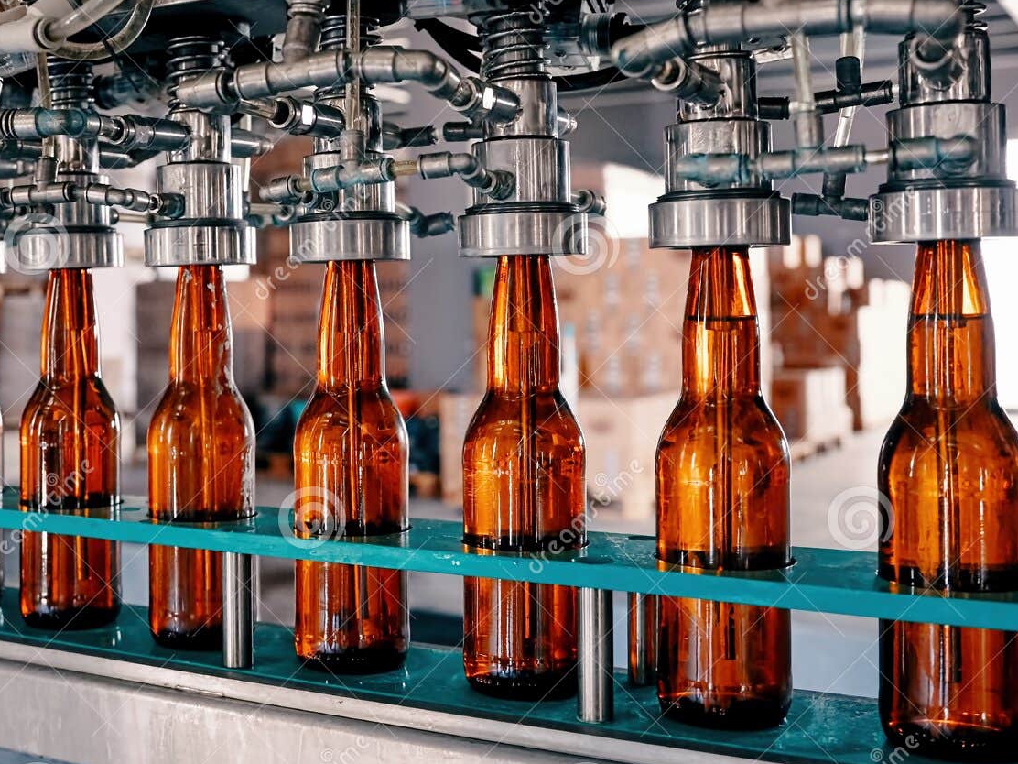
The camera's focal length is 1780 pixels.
How long is the metal pipe at pixel (x=788, y=19) in cm?
=> 12.9 centimetres
What would you say the width of the bottle neck at pixel (x=951, y=326) is in cm?
=> 3.5 centimetres
Need to know the nearer one: the bottle neck at pixel (x=951, y=326) or the metal pipe at pixel (x=788, y=19).
=> the metal pipe
